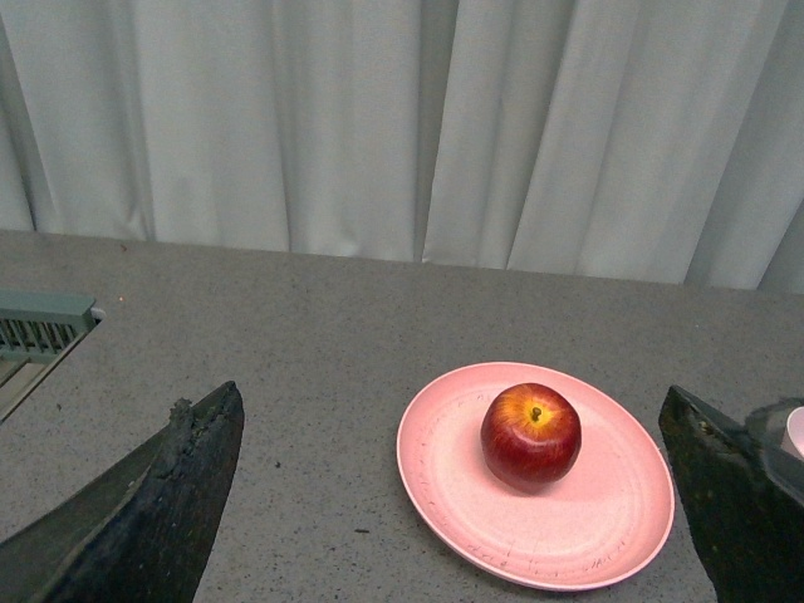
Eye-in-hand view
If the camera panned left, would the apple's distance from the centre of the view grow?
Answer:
Yes.
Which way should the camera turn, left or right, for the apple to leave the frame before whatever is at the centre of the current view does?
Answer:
Left.
